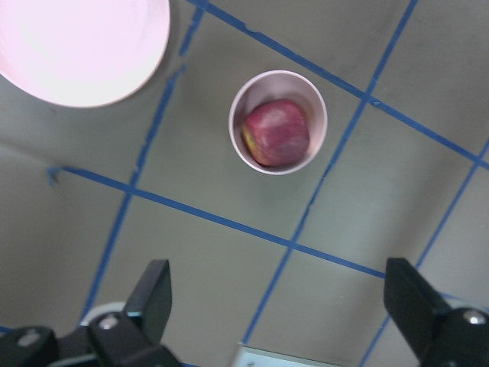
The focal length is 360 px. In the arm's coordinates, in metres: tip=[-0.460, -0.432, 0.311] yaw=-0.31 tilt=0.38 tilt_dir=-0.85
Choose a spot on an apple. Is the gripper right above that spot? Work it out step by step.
Apple: at (276, 133)
Going straight down, the gripper lands at: (181, 119)
Gap right in the image ≈ 0.099 m
Gap up in the image ≈ -0.010 m
Image right, in the arm's axes = (cos(yaw), sin(yaw)) = (cos(-0.31), sin(-0.31)) = (0.952, -0.305)
Image up, in the arm's axes = (-sin(yaw), cos(yaw)) = (0.305, 0.952)
Move = gap right × image right + gap up × image up = 0.099 × (0.952, -0.305) + (-0.010) × (0.305, 0.952) = (0.091, -0.040) m
New position = tip + move = (-0.460, -0.432) + (0.091, -0.040) = (-0.369, -0.472) m
Length of the move = √(0.091² + (-0.040)²) = 0.099 m
Lined up (within 0.02 m)? 0.099 ≥ 0.02, so no
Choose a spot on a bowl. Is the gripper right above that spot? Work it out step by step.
Bowl: at (276, 84)
Going straight down, the gripper lands at: (181, 119)
Gap right in the image ≈ 0.117 m
Gap up in the image ≈ 0.038 m
Image right, in the arm's axes = (cos(yaw), sin(yaw)) = (cos(-0.31), sin(-0.31)) = (0.952, -0.305)
Image up, in the arm's axes = (-sin(yaw), cos(yaw)) = (0.305, 0.952)
Move = gap right × image right + gap up × image up = 0.117 × (0.952, -0.305) + 0.038 × (0.305, 0.952) = (0.123, 0.000) m
New position = tip + move = (-0.460, -0.432) + (0.123, 0.000) = (-0.337, -0.432) m
Length of the move = √(0.123² + 0.000²) = 0.123 m
Lined up (within 0.02 m)? 0.123 ≥ 0.02, so no
